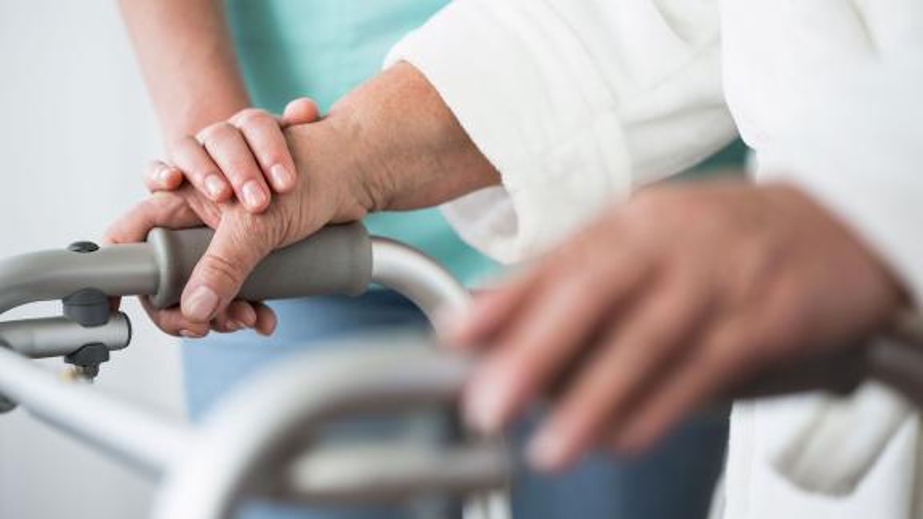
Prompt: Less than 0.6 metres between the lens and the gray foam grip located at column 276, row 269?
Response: no

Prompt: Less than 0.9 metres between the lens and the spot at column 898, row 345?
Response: yes

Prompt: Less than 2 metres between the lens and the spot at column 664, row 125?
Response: yes

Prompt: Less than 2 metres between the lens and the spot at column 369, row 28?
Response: yes

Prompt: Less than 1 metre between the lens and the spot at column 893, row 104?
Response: yes

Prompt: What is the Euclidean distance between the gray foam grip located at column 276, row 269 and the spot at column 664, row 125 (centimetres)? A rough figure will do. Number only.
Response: 30

